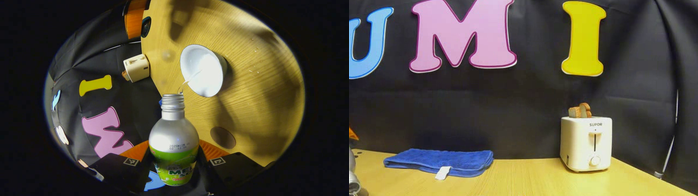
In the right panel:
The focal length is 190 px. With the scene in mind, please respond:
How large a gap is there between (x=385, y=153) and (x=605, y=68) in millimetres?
976

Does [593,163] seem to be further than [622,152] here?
No

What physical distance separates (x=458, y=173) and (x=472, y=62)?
411 millimetres

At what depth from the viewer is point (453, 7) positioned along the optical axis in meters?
0.58

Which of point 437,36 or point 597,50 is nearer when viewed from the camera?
point 437,36

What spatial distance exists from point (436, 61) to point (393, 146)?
0.45 m

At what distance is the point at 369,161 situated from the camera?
1.645ft

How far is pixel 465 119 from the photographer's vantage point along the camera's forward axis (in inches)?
25.38

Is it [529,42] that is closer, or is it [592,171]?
[592,171]

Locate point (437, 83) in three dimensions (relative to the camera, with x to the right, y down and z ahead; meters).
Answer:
(-0.302, -0.062, 0.611)

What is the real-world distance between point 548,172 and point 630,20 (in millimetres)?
705

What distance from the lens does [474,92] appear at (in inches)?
25.01

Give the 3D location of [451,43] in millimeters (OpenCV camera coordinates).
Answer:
(-242, -223, 591)

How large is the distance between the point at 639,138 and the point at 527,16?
64.7 cm

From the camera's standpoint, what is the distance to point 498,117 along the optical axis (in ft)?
2.16

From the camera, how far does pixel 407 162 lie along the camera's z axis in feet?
1.63

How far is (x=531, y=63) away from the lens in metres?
0.64

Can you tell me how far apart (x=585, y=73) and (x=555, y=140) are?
30.4cm

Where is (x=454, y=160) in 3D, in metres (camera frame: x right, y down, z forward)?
(-0.223, 0.230, 0.547)

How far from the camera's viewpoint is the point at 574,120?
0.52 metres

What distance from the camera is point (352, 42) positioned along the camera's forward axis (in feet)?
1.68
